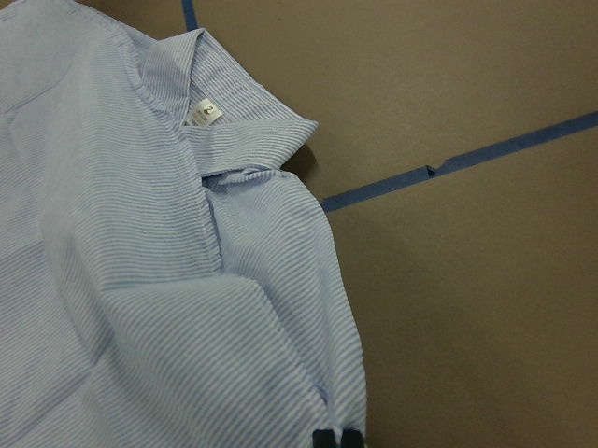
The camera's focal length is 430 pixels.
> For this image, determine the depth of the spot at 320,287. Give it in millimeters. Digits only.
211
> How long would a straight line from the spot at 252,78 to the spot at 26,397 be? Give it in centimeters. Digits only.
25.3
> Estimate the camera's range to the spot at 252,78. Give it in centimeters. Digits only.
33.0
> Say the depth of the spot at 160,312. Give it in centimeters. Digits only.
20.6
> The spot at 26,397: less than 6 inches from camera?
No.
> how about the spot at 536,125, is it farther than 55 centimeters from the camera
No.
